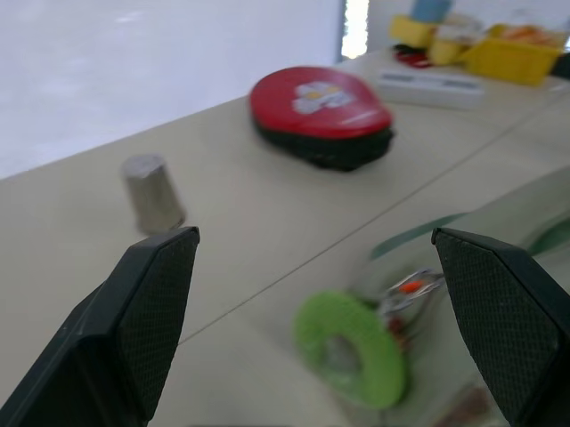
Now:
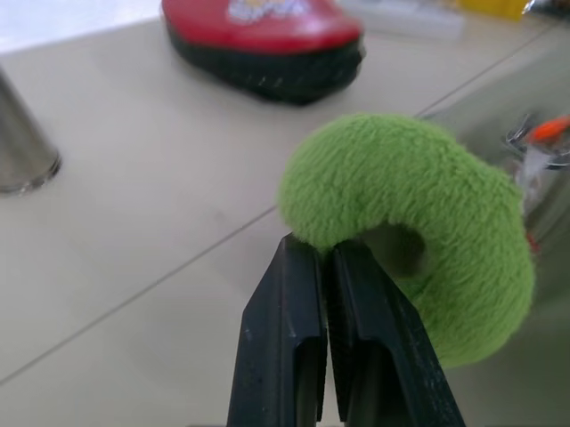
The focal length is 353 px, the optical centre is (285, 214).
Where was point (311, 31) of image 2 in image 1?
[356, 122]
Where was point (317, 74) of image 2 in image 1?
[359, 151]
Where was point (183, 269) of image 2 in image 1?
[269, 290]
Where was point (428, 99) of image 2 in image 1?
[447, 164]
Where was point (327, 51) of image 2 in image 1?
[366, 135]
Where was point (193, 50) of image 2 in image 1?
[270, 134]
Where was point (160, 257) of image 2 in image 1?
[254, 281]
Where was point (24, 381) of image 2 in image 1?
[183, 350]
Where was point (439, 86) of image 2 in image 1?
[457, 153]
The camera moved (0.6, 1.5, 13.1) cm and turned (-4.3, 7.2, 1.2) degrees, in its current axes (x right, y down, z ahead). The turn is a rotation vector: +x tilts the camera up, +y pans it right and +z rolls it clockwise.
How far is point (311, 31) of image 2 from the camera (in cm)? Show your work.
Match in image 1: (356, 122)
Lens distortion: small
With the camera's turn undone = (356, 122) rotated by (4.3, -7.2, -1.2) degrees = (310, 94)
Parallax in y = 94 − 31 = 63 px
Pixels from centre = 94 − 214 = -120 px
Depth = (focal length × move down − pixels from centre × move ahead) / parallax = (353 × 1.5 − (-120) × 13.1) / 63 = (529.5 − (-1572)) / 63 = 2101.5 / 63 = 33.4 cm
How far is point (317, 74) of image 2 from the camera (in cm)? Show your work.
Match in image 1: (359, 151)
Lens distortion: small
With the camera's turn undone = (359, 151) rotated by (4.3, -7.2, -1.2) degrees = (313, 124)
Parallax in y = 124 − 74 = 50 px
Pixels from centre = 124 − 214 = -90 px
Depth = (focal length × move down − pixels from centre × move ahead) / parallax = (353 × 1.5 − (-90) × 13.1) / 50 = (529.5 − (-1179)) / 50 = 1708.5 / 50 = 34.2 cm
